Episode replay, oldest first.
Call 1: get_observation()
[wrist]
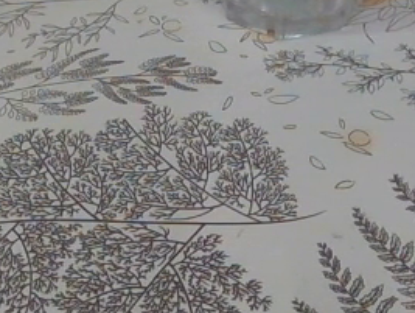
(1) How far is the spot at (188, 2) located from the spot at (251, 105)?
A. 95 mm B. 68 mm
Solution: B
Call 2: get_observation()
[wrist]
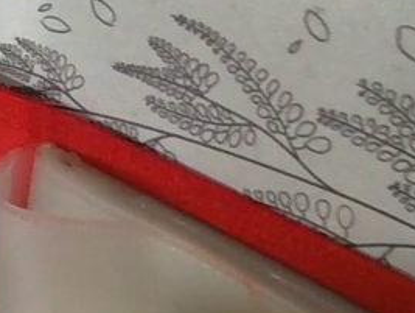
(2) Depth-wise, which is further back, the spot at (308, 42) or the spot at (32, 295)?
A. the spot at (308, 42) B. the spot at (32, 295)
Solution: B
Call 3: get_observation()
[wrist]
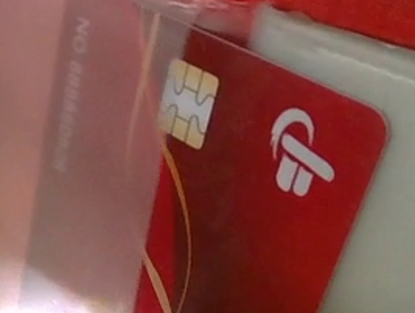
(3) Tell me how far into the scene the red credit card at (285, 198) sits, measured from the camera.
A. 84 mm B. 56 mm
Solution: A
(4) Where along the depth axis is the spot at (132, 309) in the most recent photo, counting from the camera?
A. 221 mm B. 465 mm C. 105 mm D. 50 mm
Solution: C
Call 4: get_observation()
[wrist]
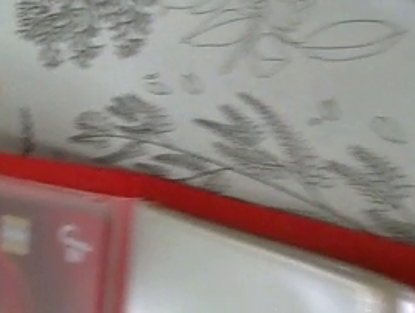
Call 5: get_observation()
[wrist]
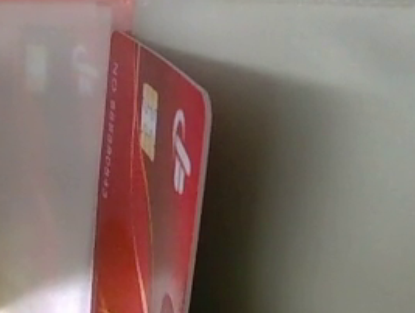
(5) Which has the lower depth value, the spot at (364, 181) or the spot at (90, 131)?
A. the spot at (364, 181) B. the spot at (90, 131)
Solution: A
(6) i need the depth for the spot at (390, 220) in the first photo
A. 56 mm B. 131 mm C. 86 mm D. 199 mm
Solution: D
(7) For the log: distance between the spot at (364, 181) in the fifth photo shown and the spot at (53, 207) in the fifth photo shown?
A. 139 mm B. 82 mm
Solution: B
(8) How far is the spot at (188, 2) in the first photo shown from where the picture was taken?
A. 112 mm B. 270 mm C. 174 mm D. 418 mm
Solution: B
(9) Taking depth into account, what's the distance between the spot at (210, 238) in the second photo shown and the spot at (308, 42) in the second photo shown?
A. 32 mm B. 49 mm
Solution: A
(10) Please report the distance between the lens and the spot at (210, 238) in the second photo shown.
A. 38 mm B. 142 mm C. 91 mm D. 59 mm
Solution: C
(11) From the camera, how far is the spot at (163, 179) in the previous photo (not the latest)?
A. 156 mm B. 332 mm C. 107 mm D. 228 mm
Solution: A
